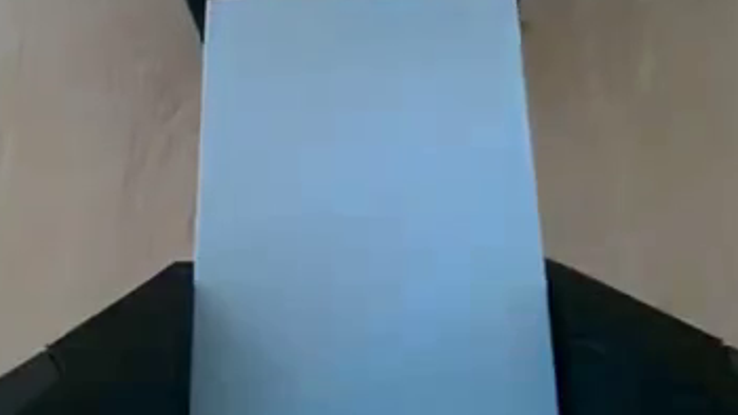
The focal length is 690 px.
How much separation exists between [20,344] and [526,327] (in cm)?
11.6

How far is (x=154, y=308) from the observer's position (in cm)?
8.5

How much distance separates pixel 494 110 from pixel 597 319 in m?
0.031

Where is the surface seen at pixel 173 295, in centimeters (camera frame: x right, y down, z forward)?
(-2.6, 1.2, 9.0)

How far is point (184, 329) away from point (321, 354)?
0.74 inches

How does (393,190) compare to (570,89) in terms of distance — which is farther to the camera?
(570,89)

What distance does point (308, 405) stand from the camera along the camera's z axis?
0.088m

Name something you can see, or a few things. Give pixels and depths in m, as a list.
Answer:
- flat white cover [365,232]: 0.093 m

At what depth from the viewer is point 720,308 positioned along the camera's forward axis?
0.151 meters

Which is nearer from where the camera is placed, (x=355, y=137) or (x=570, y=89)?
(x=355, y=137)

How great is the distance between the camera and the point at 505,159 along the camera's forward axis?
3.77 inches

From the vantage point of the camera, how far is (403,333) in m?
0.090

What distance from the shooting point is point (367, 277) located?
0.092 metres

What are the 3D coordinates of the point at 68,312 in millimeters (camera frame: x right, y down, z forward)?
(-69, 24, 151)

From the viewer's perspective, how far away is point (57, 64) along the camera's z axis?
0.553 ft

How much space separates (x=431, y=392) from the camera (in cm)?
8.7

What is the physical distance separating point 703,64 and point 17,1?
6.80 inches
